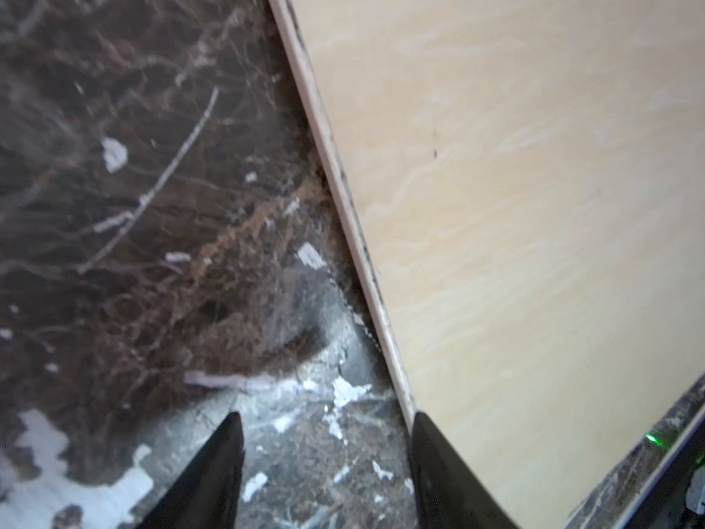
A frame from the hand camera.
Prompt: If the gripper were to line up with the pale wooden board at <563, 192>, would it shift left or right?
Response: Right.

Prompt: With 0.1 m more along my pointing direction, would I still be short of the pale wooden board at <563, 192>?
Response: No.

Prompt: Which direction, up or down in its own view, must the hand go to point right at the pale wooden board at <563, 192>?
Response: Up.

